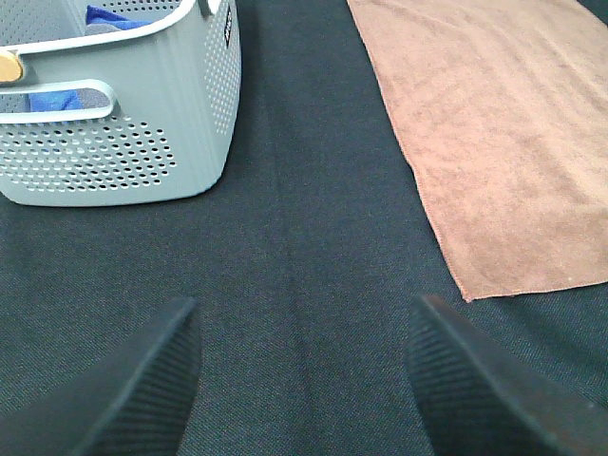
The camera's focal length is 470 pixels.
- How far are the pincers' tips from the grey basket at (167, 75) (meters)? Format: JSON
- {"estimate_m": 0.280}
